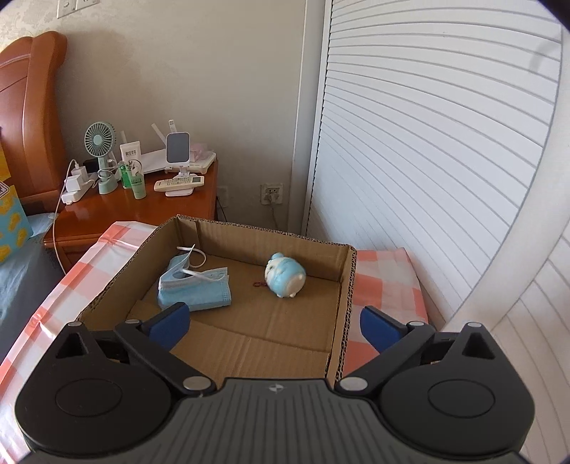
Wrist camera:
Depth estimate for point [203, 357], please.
about 10.1 inches
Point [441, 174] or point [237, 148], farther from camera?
point [237, 148]
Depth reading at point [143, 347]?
about 2.7 inches
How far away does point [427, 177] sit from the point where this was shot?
about 13.7 inches
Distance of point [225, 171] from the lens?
about 36.3 inches
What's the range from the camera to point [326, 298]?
about 12.9 inches
